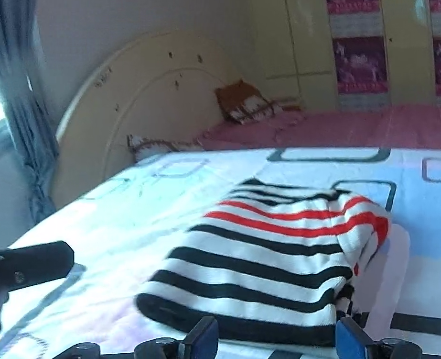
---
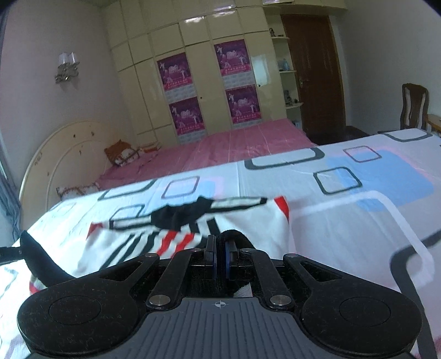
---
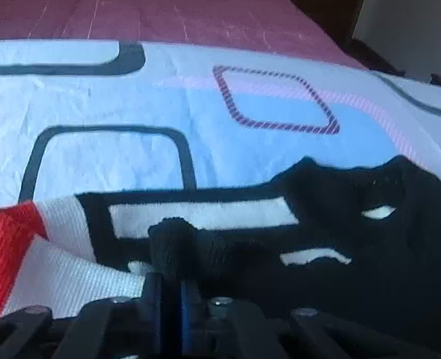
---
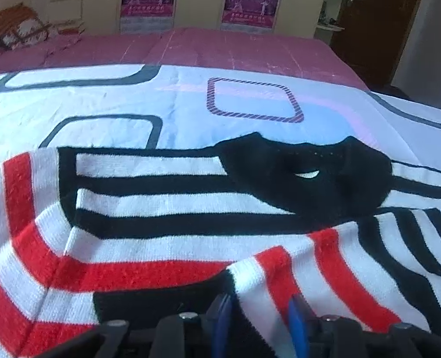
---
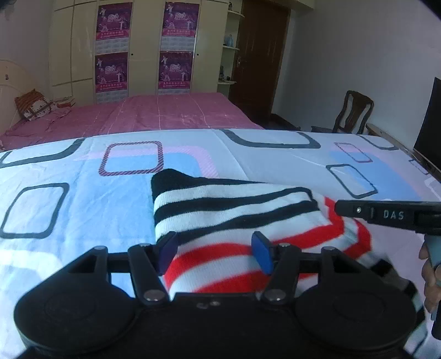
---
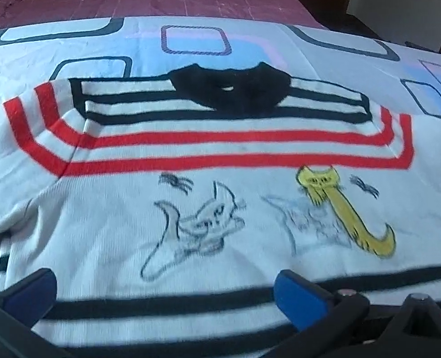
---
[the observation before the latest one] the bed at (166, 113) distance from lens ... 1.24m
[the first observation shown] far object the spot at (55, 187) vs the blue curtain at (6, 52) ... the spot at (55, 187)
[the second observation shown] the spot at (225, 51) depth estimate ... 2.12m
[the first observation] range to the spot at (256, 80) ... 2.69m
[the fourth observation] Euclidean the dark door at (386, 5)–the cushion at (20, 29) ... 3.03m
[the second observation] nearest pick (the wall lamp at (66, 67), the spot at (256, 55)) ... the wall lamp at (66, 67)
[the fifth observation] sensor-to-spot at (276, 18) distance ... 2.25m
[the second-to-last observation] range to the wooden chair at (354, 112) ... 1.82m
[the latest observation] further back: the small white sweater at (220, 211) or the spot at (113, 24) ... the spot at (113, 24)
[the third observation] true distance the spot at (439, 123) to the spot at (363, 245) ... 0.29m
